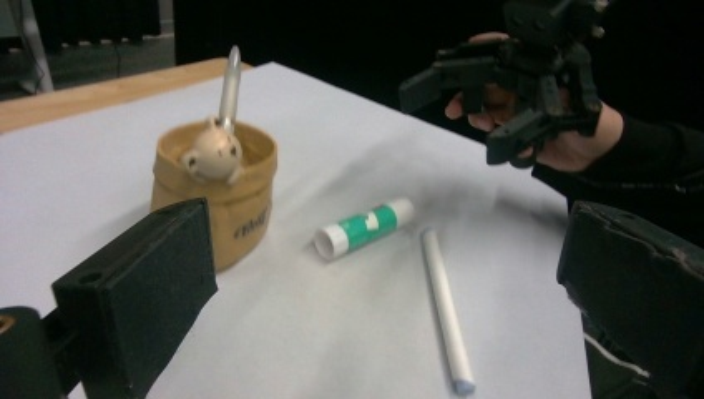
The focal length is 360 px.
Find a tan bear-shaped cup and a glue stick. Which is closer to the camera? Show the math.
Tan bear-shaped cup: at (238, 198), depth ≈ 22.0 cm
Glue stick: at (341, 236), depth ≈ 27.3 cm
Comparison: 22.0 < 27.3
Closer: tan bear-shaped cup
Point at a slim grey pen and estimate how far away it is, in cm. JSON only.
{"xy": [231, 83], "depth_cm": 25.4}
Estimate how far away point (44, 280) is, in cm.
21.3
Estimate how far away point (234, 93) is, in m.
0.256
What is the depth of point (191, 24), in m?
1.336
